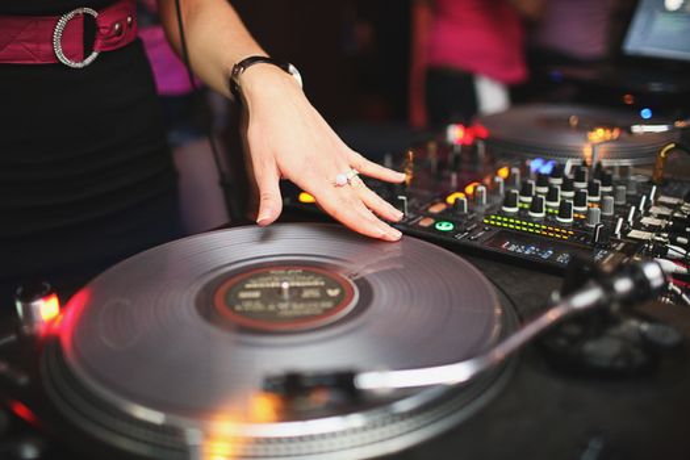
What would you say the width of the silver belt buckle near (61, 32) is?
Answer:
Around 4.8 cm across.
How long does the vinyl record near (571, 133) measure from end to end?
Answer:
That's around 24.7 cm.
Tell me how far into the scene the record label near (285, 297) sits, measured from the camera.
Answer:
Around 89.2 cm.
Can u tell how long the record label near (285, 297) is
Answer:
Roughly 11.5 cm at its longest.
